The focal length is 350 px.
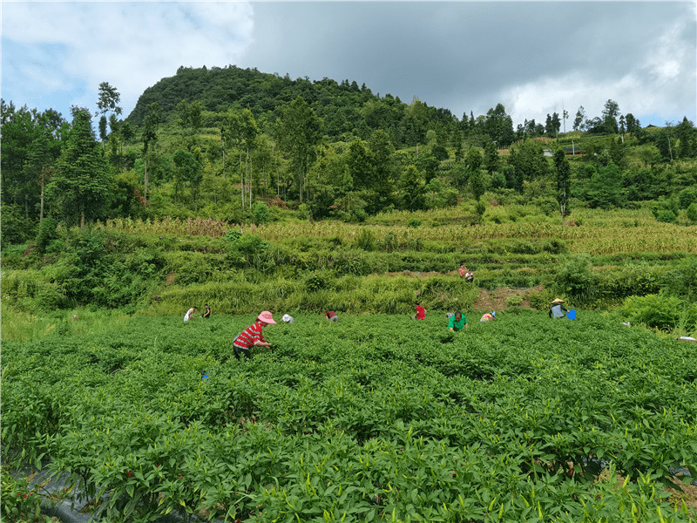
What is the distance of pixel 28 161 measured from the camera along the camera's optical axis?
41.5 metres

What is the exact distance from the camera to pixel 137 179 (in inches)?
1459

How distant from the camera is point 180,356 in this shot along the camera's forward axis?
772cm

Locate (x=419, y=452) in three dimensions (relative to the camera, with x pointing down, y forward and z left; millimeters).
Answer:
(1720, 3152, -639)

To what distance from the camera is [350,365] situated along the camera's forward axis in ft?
20.8

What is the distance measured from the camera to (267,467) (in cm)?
325

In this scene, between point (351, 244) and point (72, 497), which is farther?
point (351, 244)

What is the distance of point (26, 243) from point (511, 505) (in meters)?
41.9

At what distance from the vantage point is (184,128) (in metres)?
77.6

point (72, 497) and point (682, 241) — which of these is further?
point (682, 241)

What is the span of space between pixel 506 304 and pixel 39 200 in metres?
50.1

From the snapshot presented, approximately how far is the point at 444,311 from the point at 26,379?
48.2 ft

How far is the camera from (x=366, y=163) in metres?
46.7

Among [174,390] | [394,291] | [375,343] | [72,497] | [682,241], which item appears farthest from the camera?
[682,241]

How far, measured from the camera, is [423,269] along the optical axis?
22.4 m

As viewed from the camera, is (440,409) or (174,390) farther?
(174,390)

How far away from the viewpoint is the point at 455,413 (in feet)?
14.0

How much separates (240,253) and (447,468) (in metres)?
20.5

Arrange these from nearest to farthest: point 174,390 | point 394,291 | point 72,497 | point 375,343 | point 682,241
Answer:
point 72,497
point 174,390
point 375,343
point 394,291
point 682,241

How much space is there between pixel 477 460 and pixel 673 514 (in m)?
1.28

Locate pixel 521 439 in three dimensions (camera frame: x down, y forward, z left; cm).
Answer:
(185, 365, -180)

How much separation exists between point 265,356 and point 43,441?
11.7 feet

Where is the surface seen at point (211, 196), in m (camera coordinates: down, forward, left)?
(-8.17, 44.12, 17.27)
